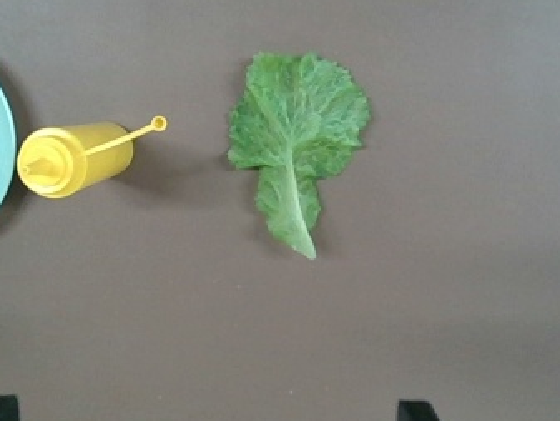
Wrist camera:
[request] Depth reading at pixel (211, 212)? Tell me briefly.
[reply] By my estimate, pixel (211, 212) is 571mm from the camera.
[request] Find the distance between pixel (256, 64) and the camera. Tell me briefly.
[reply] From the lens, pixel (256, 64) is about 531mm away.
[request] How far from the camera would you say pixel (323, 44) is? Tell me briefly.
[reply] The range from the camera to pixel (323, 44) is 547mm.
[request] what depth is pixel (319, 408) at
Tell me briefly.
[reply] The camera depth at pixel (319, 408) is 601mm.
[request] Tell me how far into the scene pixel (469, 253) sits, measured from the camera. Tell me briefly.
[reply] Pixel (469, 253) has a depth from the camera of 577mm.
[request] Now find how far pixel (256, 64) is from pixel (469, 253). Tell me briefly.
[reply] As the crow flies, pixel (469, 253) to pixel (256, 64) is 250mm.
[request] Depth of pixel (72, 345) from the viewer? Tell me briefly.
[reply] Pixel (72, 345) lies at roughly 592mm from the camera.
[request] In this picture, how far from the camera is pixel (278, 160)? Tell me briefly.
[reply] From the viewpoint of this photo, pixel (278, 160) is 539mm away.
